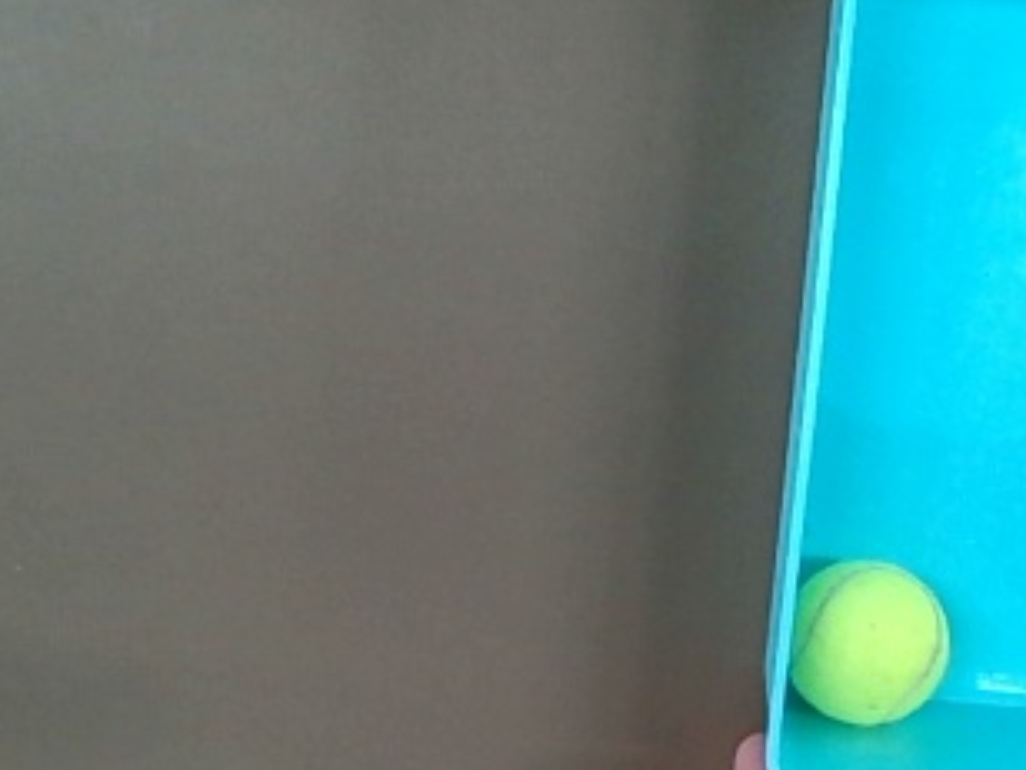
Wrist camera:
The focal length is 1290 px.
What width must the gripper clear to close on the tennis ball near [867, 641] (cm)? Tell me briefly.
Measured across, the tennis ball near [867, 641] comes to 6.2 cm.
distance from camera to the tennis ball near [867, 641] (cm)? Tell me briefly.
The depth of the tennis ball near [867, 641] is 50.3 cm.
